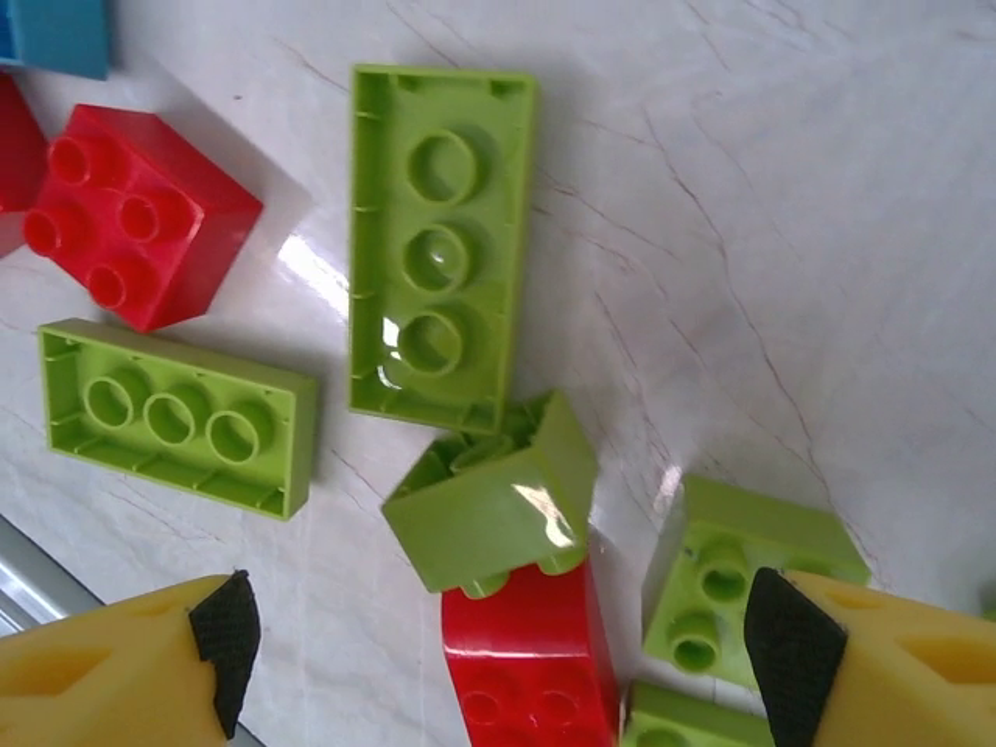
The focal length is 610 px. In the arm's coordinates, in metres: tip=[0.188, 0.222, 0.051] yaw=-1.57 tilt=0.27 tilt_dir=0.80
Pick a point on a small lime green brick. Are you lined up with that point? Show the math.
Small lime green brick: at (486, 506)
Going straight down, the gripper lands at: (514, 559)
Error right in the picture ≈ -0.005 m
Error up in the picture ≈ 0.010 m
Picture right, in the arm's axes = (cos(yaw), sin(yaw)) = (cos(-1.57), sin(-1.57)) = (0.001, -1.000)
Picture up, in the arm's axes = (-sin(yaw), cos(yaw)) = (1.000, 0.001)
Move = error right · picture right + error up · picture up = -0.005 · (0.001, -1.000) + 0.010 · (1.000, 0.001) = (0.010, 0.005) m
Target = tip + move = (0.188, 0.222) + (0.010, 0.005) = (0.198, 0.227) m
Distance to move = √(0.010² + 0.005²) = 0.011 m
Lined up (within 0.02 m)? 0.011 < 0.02, so yes
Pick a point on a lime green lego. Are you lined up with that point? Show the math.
Lime green lego: at (198, 420)
Going straight down, the gripper lands at: (514, 559)
Error right in the picture ≈ -0.075 m
Error up in the picture ≈ 0.014 m
Picture right, in the arm's axes = (cos(yaw), sin(yaw)) = (cos(-1.57), sin(-1.57)) = (0.001, -1.000)
Picture up, in the arm's axes = (-sin(yaw), cos(yaw)) = (1.000, 0.001)
Move = error right · picture right + error up · picture up = -0.075 · (0.001, -1.000) + 0.014 · (1.000, 0.001) = (0.014, 0.075) m
Target = tip + move = (0.188, 0.222) + (0.014, 0.075) = (0.202, 0.297) m
Distance to move = √(0.014² + 0.075²) = 0.076 m
Lined up (within 0.02 m)? 0.076 ≥ 0.02, so no
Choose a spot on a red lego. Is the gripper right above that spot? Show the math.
Red lego: at (136, 213)
Going straight down, the gripper lands at: (514, 559)
Error right in the picture ≈ -0.073 m
Error up in the picture ≈ 0.058 m
Picture right, in the arm's axes = (cos(yaw), sin(yaw)) = (cos(-1.57), sin(-1.57)) = (0.001, -1.000)
Picture up, in the arm's axes = (-sin(yaw), cos(yaw)) = (1.000, 0.001)
Move = error right · picture right + error up · picture up = -0.073 · (0.001, -1.000) + 0.058 · (1.000, 0.001) = (0.058, 0.073) m
Target = tip + move = (0.188, 0.222) + (0.058, 0.073) = (0.246, 0.295) m
Distance to move = √(0.058² + 0.073²) = 0.093 m
Lined up (within 0.02 m)? 0.093 ≥ 0.02, so no
